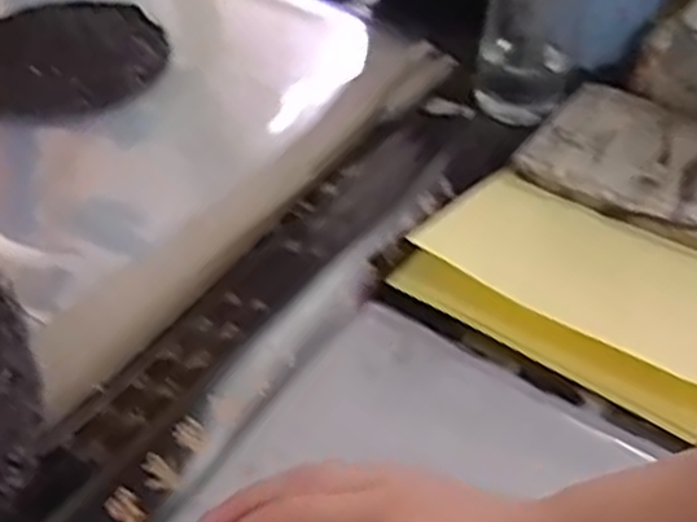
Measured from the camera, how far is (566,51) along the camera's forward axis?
883 millimetres

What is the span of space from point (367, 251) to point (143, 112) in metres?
0.564

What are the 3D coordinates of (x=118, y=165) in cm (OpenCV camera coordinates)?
(-29.5, -12.2, 116.8)

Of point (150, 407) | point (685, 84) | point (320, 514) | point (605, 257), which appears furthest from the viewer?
point (685, 84)

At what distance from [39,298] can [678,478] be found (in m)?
0.598

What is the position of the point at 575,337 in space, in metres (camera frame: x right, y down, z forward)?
(0.145, 0.051, 0.625)

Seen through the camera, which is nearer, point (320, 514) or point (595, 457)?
point (320, 514)

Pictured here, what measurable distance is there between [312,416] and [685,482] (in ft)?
0.864

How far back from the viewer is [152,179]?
3.817ft

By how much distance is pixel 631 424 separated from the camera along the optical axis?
23.35 inches

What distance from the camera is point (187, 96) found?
1.105 meters

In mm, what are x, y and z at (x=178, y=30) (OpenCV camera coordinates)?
(-199, -265, 1072)

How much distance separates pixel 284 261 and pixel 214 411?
0.460ft

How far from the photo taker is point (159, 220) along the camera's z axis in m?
1.178

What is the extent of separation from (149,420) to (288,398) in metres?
0.100

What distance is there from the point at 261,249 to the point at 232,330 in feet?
0.295

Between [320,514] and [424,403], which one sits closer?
[320,514]

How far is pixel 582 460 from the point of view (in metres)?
0.576

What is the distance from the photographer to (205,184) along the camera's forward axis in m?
1.144

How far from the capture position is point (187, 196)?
115.8 centimetres

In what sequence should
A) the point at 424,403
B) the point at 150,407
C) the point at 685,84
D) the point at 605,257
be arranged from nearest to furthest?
the point at 150,407
the point at 424,403
the point at 605,257
the point at 685,84

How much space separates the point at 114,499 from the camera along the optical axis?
1.582 ft

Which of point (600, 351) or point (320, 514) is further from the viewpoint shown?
point (600, 351)
